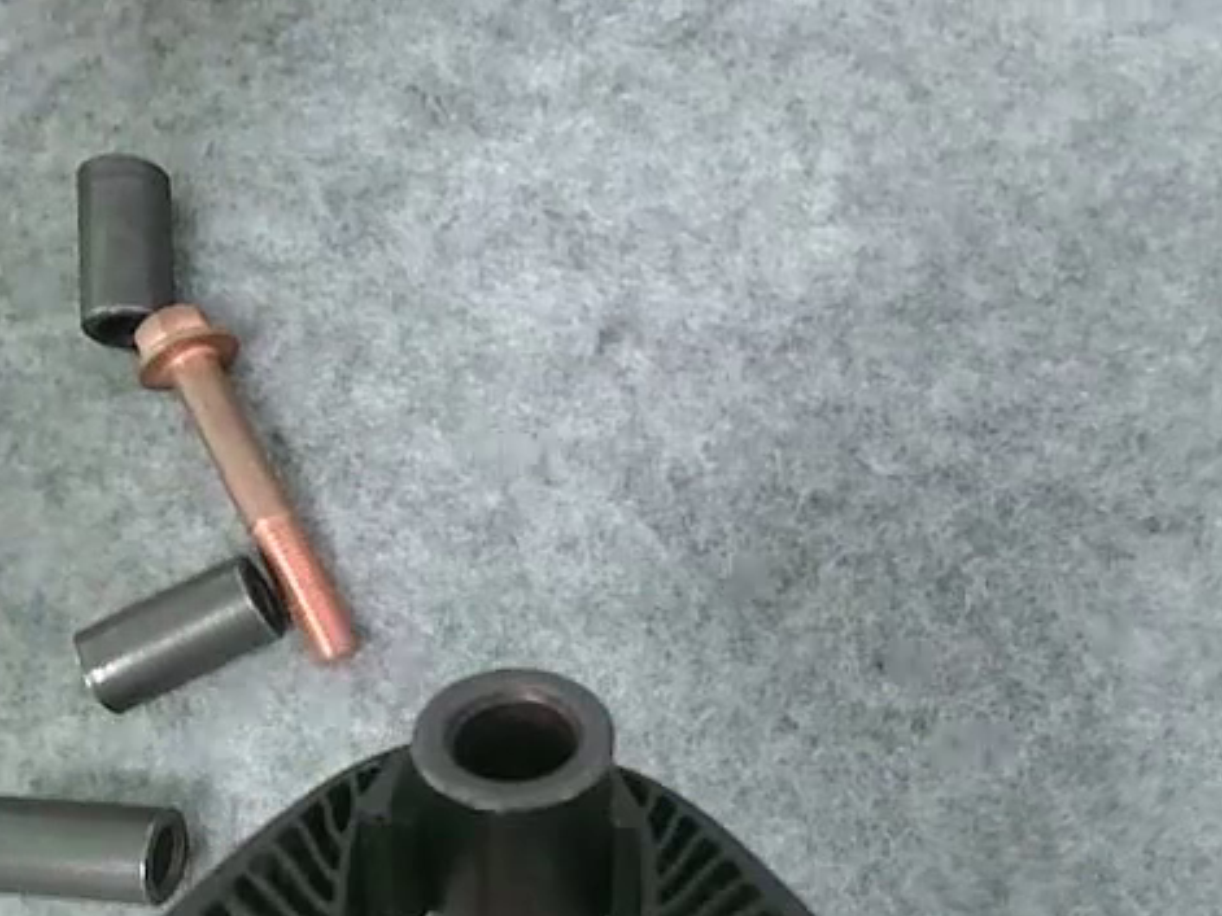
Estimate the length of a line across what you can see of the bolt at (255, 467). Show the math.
Actual size: about 6.9 cm
Endpoints: (157, 311), (349, 616)
Apparent size = sqrt((349 - 157)^2 + (616 - 311)^2) = 360 px
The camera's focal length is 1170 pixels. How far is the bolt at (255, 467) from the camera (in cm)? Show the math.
Depth = focal length * actual size / apparent size = 1170 * 6.9 / 360 = 22.4 cm
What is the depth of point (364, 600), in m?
0.229
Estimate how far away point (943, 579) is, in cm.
22.2
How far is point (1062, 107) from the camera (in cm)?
23.7
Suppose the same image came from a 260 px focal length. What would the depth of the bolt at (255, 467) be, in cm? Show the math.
Depth = focal length * actual size / apparent size = 260 * 6.9 / 360 = 5.0 cm
